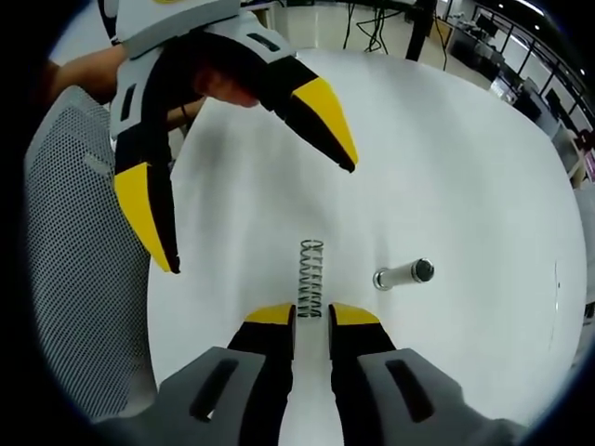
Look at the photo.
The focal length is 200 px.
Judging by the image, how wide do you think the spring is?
Approx. 0.6 in

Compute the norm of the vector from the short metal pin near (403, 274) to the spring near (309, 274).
Approx. 2.6 in

